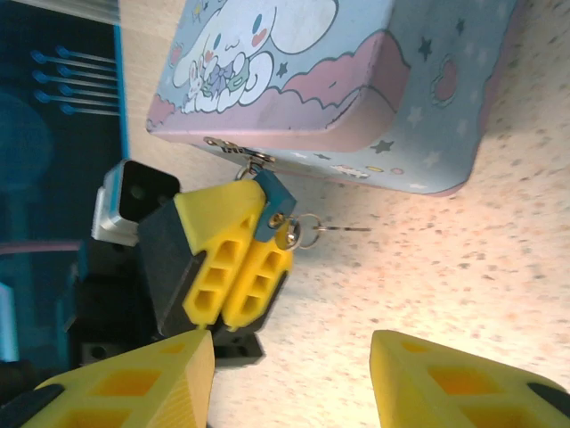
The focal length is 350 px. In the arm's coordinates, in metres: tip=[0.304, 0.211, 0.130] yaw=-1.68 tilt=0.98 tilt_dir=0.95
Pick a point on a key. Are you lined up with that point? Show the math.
Key: at (289, 234)
Where the gripper would land if lowered straight down: (491, 282)
Error right in the picture ≈ -0.055 m
Error up in the picture ≈ 0.025 m
Picture right, in the arm's axes = (cos(yaw), sin(yaw)) = (cos(-1.68), sin(-1.68)) = (-0.109, -0.994)
Picture up, in the arm's axes = (-sin(yaw), cos(yaw)) = (0.994, -0.109)
Move = error right · picture right + error up · picture up = -0.055 · (-0.109, -0.994) + 0.025 · (0.994, -0.109) = (0.031, 0.052) m
Target = tip + move = (0.304, 0.211) + (0.031, 0.052) = (0.335, 0.263) m
Length of the move = √(0.031² + 0.052²) = 0.061 m
Lined up (within 0.02 m)? 0.061 ≥ 0.02, so no
